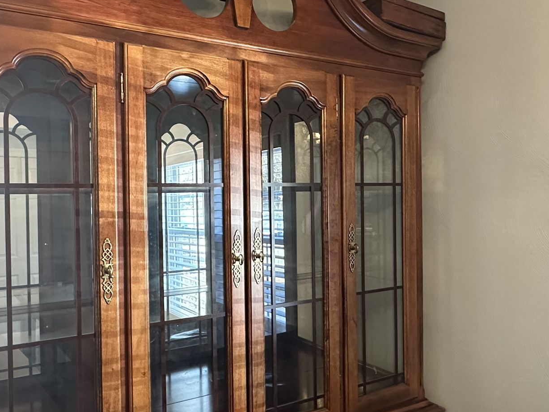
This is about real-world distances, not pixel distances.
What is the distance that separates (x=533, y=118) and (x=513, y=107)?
0.26 ft

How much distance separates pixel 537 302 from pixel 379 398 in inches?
23.3

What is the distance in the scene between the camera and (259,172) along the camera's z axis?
4.76ft

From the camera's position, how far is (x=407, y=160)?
1.80 meters

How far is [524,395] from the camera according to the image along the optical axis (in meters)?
1.65

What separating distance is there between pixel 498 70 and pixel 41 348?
5.16 feet

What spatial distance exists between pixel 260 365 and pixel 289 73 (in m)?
0.85

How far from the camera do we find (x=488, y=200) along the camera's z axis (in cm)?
173

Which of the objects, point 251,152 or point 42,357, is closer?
point 42,357

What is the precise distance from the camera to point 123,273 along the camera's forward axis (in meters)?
1.23

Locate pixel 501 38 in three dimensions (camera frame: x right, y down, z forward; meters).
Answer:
(0.74, -0.54, 1.67)

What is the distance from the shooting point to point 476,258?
1776mm

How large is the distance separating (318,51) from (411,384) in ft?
3.91

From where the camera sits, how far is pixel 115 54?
4.00ft

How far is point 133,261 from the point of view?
1242 millimetres

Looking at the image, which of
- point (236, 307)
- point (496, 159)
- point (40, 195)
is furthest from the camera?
point (496, 159)

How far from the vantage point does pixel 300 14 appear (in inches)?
59.7

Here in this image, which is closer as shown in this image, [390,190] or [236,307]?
[236,307]

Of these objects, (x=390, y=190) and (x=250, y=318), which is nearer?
(x=250, y=318)

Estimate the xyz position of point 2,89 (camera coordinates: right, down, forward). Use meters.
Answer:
(-0.60, -0.25, 1.10)

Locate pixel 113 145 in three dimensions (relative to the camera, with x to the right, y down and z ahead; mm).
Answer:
(-386, -146, 1213)

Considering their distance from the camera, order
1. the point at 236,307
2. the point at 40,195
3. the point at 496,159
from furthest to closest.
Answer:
1. the point at 496,159
2. the point at 236,307
3. the point at 40,195
